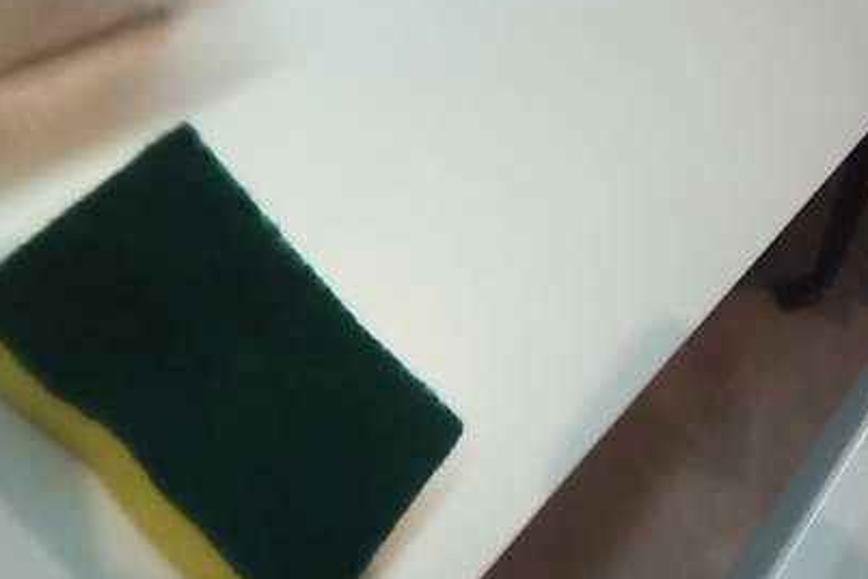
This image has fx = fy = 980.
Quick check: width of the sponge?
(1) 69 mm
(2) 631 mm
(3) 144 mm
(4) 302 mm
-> (1) 69 mm
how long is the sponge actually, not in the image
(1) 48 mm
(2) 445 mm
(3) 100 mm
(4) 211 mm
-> (3) 100 mm
